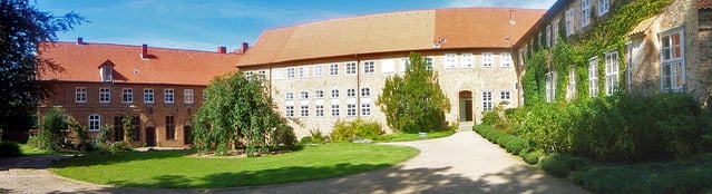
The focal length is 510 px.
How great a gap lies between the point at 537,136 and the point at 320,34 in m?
29.8

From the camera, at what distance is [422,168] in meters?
13.0

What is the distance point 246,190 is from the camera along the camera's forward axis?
10.7 meters

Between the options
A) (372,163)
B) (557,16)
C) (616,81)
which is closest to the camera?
(372,163)

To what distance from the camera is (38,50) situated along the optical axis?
1917cm

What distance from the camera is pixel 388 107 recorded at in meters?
34.4

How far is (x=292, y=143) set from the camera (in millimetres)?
21690

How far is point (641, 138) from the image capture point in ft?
35.3

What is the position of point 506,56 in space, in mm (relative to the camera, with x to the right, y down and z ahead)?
(10032, -2713, 34302)

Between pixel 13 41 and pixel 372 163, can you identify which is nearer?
pixel 372 163

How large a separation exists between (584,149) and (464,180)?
10.8 ft

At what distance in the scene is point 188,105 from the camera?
142ft

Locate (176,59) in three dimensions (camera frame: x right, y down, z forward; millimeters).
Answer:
(-15500, -3225, 44453)

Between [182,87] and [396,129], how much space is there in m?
19.3

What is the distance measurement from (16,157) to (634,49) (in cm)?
2305

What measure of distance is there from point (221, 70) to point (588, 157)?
38.4 metres

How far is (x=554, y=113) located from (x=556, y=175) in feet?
10.0

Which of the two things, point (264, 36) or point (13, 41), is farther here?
point (264, 36)

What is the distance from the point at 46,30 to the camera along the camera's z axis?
718 inches

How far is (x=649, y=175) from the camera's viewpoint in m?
8.06

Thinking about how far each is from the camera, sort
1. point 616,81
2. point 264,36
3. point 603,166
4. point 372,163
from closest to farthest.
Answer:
point 603,166, point 372,163, point 616,81, point 264,36

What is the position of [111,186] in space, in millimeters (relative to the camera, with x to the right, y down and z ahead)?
(-5593, 2056, 11795)

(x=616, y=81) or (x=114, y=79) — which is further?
(x=114, y=79)
